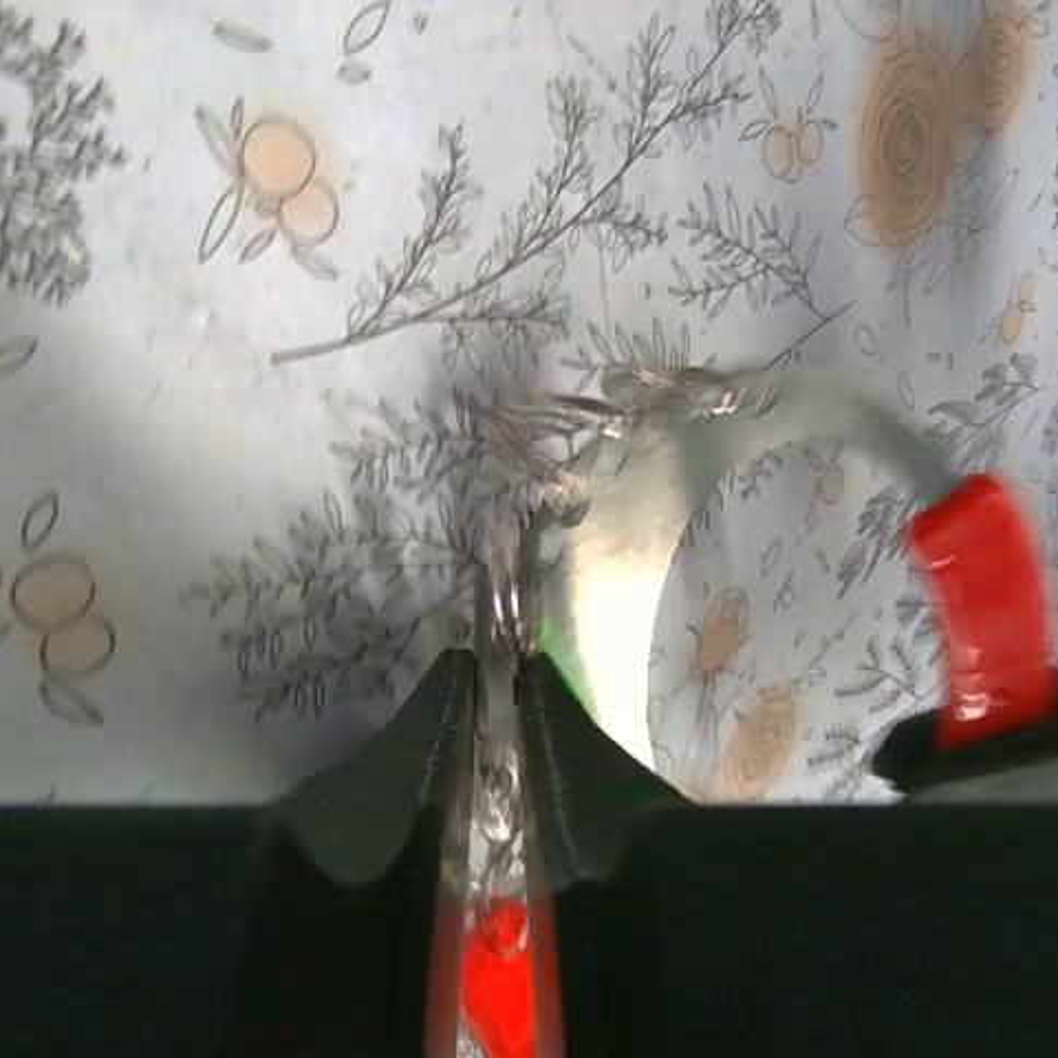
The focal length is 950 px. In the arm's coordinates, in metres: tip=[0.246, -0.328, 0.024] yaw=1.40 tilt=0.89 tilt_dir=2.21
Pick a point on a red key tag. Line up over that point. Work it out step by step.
Red key tag: pixel (501, 992)
Spot straight below the gripper: (455, 637)
Offset right in the picture ≈ 0.006 m
Offset up in the picture ≈ -0.073 m
Picture right, in the arm's axes = (cos(yaw), sin(yaw)) = (cos(1.40), sin(1.40)) = (0.170, 0.985)
Picture up, in the arm's axes = (-sin(yaw), cos(yaw)) = (-0.985, 0.170)
Move = offset right × picture right + offset up × picture up = 0.006 × (0.170, 0.985) + (-0.073) × (-0.985, 0.170) = (0.073, -0.007) m
New position = tip + move = (0.246, -0.328) + (0.073, -0.007) = (0.319, -0.335) m
Distance to move = √(0.073² + (-0.007)²) = 0.073 m
Already lined up (within 0.02 m)? 0.073 ≥ 0.02, so no
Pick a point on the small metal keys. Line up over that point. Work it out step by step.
Small metal keys: pixel (519, 563)
Spot straight below the gripper: (455, 637)
Offset right in the picture ≈ 0.013 m
Offset up in the picture ≈ 0.010 m
Picture right, in the arm's axes = (cos(yaw), sin(yaw)) = (cos(1.40), sin(1.40)) = (0.170, 0.985)
Picture up, in the arm's axes = (-sin(yaw), cos(yaw)) = (-0.985, 0.170)
Move = offset right × picture right + offset up × picture up = 0.013 × (0.170, 0.985) + 0.010 × (-0.985, 0.170) = (-0.008, 0.015) m
New position = tip + move = (0.246, -0.328) + (-0.008, 0.015) = (0.238, -0.313) m
Distance to move = √((-0.008)² + 0.015²) = 0.017 m
Already lined up (within 0.02 m)? 0.017 < 0.02, so yes
